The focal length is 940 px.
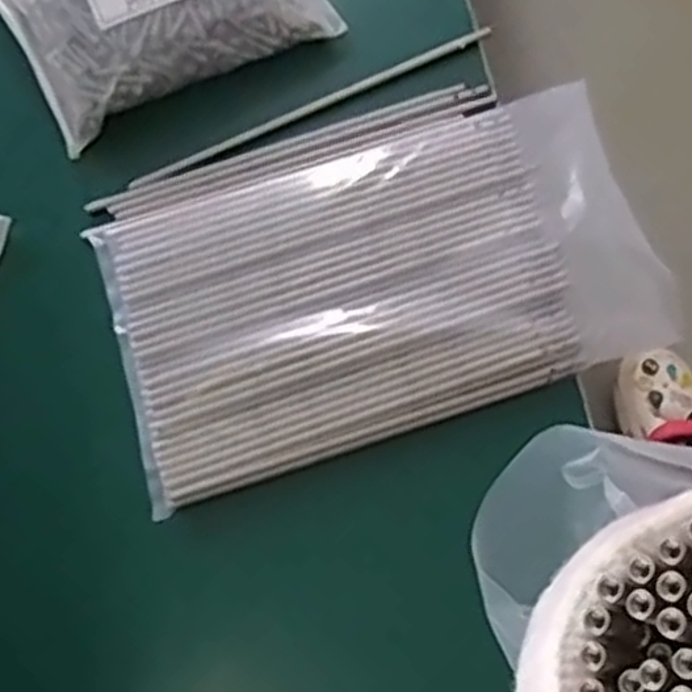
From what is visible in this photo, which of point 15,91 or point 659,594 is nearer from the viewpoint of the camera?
point 659,594

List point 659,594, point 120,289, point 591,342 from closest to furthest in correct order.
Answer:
point 659,594, point 591,342, point 120,289

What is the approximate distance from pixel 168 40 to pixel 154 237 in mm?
122

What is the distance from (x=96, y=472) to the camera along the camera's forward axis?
637 millimetres

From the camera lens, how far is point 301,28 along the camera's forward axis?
62.4 cm

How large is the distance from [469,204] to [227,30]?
191 millimetres

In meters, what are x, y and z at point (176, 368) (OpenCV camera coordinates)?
(-0.098, 0.014, 0.568)

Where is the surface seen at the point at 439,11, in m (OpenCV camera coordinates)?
(0.062, -0.217, 0.633)

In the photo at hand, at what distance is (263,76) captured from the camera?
0.642 metres

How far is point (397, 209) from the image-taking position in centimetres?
58.1

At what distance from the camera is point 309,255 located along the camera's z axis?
22.86 inches

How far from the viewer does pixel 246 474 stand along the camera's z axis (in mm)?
556

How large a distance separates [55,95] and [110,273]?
4.84 inches

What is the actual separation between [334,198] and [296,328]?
0.286 ft

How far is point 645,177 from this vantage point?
145.5cm

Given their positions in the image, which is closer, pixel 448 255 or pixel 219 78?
pixel 448 255

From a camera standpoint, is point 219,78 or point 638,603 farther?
point 219,78

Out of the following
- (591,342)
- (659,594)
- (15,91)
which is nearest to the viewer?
(659,594)

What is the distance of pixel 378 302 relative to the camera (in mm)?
559

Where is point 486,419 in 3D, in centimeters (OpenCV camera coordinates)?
(8.5, 4.5, 56.3)

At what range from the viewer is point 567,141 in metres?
0.568

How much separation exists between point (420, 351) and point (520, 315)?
0.062m

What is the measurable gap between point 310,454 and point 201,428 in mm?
65
